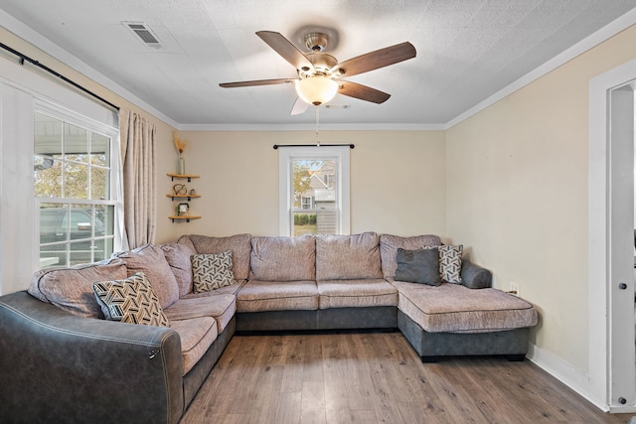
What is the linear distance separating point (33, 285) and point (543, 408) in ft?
11.0

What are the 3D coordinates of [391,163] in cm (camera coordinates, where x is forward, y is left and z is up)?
(414, -102, 68)

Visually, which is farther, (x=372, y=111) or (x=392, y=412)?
(x=372, y=111)

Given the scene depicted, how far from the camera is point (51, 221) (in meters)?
2.17

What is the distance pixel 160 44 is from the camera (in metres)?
2.06

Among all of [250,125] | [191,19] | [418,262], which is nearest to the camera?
[191,19]

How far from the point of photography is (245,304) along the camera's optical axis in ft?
9.94

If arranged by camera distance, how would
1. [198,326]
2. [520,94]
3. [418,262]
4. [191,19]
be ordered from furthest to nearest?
[418,262], [520,94], [198,326], [191,19]

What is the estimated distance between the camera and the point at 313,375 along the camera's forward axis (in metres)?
2.37

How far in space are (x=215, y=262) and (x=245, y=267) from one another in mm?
419

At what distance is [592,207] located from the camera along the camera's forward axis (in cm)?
203

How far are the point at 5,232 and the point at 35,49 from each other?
3.99 feet

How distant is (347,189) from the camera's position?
4.10 m

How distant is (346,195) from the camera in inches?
161

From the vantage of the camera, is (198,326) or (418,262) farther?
(418,262)

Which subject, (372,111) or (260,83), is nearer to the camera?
(260,83)

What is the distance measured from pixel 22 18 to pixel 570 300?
13.6 feet

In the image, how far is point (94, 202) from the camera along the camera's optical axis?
2.56 meters

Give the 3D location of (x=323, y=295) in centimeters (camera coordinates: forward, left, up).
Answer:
(310, -6, -87)

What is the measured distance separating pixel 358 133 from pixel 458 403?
10.5ft

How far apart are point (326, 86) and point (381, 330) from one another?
2.55 metres

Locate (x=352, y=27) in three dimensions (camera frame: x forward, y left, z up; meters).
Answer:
(1.87, -0.22, 1.16)

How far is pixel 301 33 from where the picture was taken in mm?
1938
